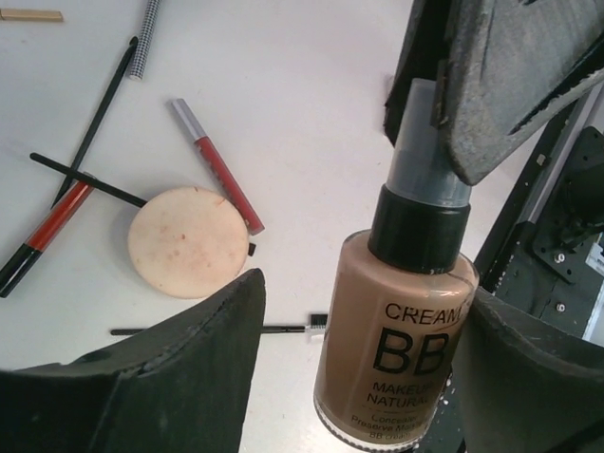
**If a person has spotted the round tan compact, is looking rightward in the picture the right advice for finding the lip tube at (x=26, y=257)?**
no

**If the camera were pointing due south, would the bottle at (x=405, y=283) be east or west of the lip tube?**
west

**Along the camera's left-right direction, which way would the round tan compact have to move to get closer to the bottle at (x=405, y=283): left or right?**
right

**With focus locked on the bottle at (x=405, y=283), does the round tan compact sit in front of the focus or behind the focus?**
behind the focus

